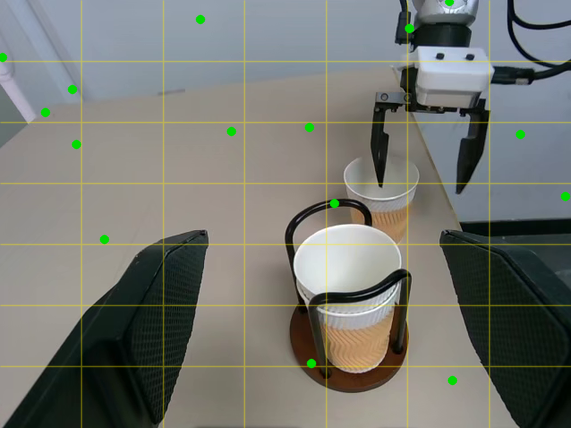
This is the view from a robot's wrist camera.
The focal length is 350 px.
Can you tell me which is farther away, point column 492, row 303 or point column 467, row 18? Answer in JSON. {"estimate": "point column 467, row 18"}
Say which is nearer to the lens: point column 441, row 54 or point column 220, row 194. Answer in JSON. {"estimate": "point column 441, row 54"}
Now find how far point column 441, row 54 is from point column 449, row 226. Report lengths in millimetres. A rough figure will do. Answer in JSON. {"estimate_mm": 196}
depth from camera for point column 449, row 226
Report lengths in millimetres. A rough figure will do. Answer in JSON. {"estimate_mm": 384}
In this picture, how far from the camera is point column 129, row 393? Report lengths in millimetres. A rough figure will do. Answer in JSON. {"estimate_mm": 62}
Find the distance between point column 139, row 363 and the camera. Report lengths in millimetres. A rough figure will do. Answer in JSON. {"estimate_mm": 63}
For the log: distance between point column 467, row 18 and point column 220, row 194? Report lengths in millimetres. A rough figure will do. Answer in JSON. {"estimate_mm": 332}
